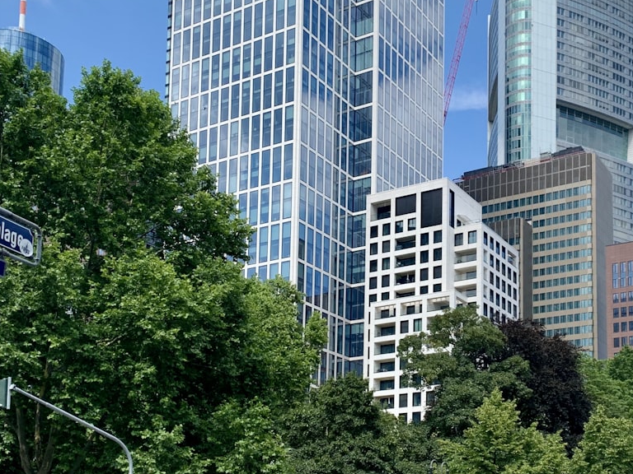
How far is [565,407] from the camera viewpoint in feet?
236

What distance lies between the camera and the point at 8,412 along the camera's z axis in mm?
36609

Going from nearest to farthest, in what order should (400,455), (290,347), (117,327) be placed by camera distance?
(117,327) → (290,347) → (400,455)

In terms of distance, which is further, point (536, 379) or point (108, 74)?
point (536, 379)

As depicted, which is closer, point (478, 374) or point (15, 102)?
point (15, 102)

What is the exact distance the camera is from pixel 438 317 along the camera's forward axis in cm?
7590

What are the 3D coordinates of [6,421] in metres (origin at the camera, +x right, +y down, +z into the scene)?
(-10.70, 6.39, 35.91)

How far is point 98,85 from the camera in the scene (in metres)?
41.1

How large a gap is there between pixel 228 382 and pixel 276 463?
151 inches

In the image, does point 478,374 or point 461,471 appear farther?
point 478,374

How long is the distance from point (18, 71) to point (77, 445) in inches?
575

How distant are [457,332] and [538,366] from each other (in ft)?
20.4

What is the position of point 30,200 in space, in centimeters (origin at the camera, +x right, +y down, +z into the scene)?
(-1050, -135, 3839)

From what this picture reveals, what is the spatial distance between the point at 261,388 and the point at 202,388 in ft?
7.64

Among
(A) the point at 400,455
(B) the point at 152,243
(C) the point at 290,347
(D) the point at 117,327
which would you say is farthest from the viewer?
(A) the point at 400,455

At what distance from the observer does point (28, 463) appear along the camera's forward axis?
36967 mm

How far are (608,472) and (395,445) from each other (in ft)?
42.3

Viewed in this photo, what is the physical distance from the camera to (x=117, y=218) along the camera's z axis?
3944 cm

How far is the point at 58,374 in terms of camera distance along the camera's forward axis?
1395 inches

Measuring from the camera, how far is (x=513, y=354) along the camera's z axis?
73.3 metres

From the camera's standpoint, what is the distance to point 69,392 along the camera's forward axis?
3525 centimetres

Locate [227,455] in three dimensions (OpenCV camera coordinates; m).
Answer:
(-3.25, 7.95, 37.53)

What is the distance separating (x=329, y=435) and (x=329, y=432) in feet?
1.13
